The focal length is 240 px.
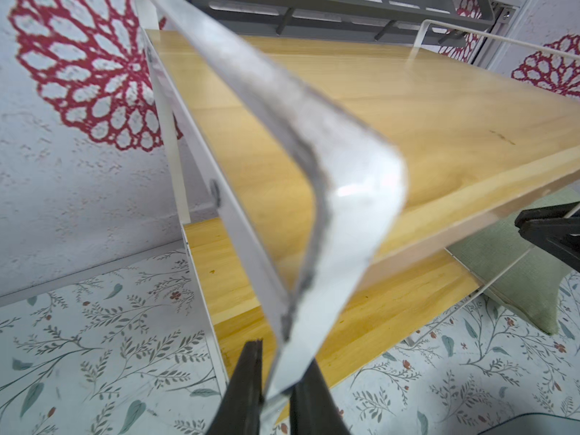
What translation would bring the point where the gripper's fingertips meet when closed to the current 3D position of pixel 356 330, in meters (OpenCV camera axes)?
(0.063, 0.046, 0.127)

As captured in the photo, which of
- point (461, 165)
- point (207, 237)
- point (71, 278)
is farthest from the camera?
point (71, 278)

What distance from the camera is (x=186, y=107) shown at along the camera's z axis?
0.090 metres

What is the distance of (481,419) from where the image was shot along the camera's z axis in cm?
33.6

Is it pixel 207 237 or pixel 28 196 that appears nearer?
pixel 207 237

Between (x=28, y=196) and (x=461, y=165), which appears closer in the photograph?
(x=461, y=165)

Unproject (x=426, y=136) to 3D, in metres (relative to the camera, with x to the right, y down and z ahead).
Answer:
(0.062, -0.035, 0.112)

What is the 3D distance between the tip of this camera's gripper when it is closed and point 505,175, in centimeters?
11.1

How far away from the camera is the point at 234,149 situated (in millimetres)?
76

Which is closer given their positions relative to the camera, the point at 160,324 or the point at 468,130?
the point at 468,130

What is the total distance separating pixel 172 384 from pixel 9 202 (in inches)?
11.85

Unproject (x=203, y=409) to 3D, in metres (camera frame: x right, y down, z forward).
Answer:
(-0.105, 0.216, 0.291)

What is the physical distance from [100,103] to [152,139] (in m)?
0.070

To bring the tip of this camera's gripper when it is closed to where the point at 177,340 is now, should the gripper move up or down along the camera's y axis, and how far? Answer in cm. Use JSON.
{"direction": "down", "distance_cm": 11.2}

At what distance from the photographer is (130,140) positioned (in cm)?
32.8

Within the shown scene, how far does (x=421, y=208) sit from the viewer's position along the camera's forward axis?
78 mm

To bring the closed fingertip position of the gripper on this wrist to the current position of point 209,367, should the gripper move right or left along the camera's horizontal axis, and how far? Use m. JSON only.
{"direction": "left", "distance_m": 0.104}

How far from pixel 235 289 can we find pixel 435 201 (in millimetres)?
184

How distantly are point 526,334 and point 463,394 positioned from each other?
0.190 meters

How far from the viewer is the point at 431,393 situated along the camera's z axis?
13.61 inches

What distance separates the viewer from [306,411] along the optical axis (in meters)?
0.062

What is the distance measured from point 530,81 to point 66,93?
0.942 metres

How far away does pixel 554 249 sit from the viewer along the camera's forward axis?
0.680 feet

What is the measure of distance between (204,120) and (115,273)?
0.413 m

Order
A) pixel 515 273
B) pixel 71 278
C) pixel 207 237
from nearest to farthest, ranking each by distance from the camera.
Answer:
1. pixel 207 237
2. pixel 71 278
3. pixel 515 273

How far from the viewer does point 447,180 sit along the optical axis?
0.299ft

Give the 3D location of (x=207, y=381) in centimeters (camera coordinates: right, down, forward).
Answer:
(-10.6, 19.7, 31.0)
